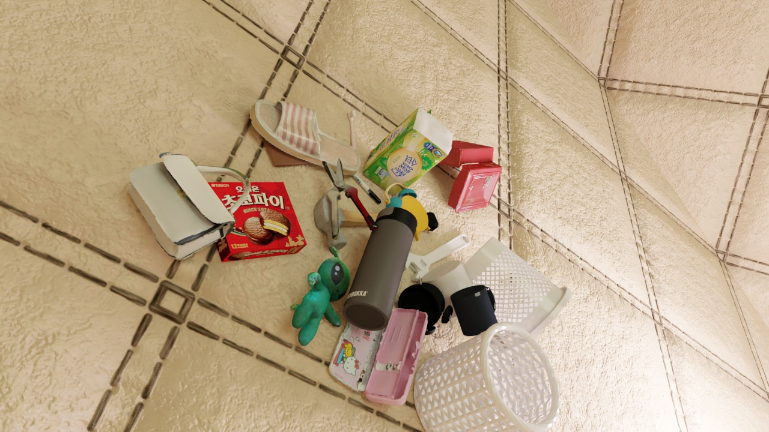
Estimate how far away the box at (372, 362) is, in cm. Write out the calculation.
Opposite edges: (400, 308), (374, 403)
True span across the line of sight ≈ 17.8 cm
Apparent span = sqrt((400 - 374)^2 + (403 - 308)^2) = 98 px
Focal length ≈ 550 px
Distance from the camera = focal length * true span / apparent span = 550 * 17.8 / 98 = 99.9 cm
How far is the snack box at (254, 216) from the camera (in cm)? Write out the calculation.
Opposite edges: (217, 243), (306, 243)
True span across the line of sight ≈ 15.6 cm
Apparent span = 306 - 217 = 89 px
Distance from the camera = focal length * true span / apparent span = 550 * 15.6 / 89 = 96.4 cm
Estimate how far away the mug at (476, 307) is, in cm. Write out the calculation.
Opposite edges: (468, 286), (483, 332)
True span across the line of sight ≈ 9.3 cm
Apparent span = sqrt((483 - 468)^2 + (332 - 286)^2) = 48 px
Distance from the camera = focal length * true span / apparent span = 550 * 9.3 / 48 = 106.6 cm
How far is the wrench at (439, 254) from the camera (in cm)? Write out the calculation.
Opposite edges: (411, 279), (468, 236)
True span across the line of sight ≈ 16.2 cm
Apparent span = sqrt((468 - 411)^2 + (279 - 236)^2) = 71 px
Distance from the camera = focal length * true span / apparent span = 550 * 16.2 / 71 = 125.5 cm
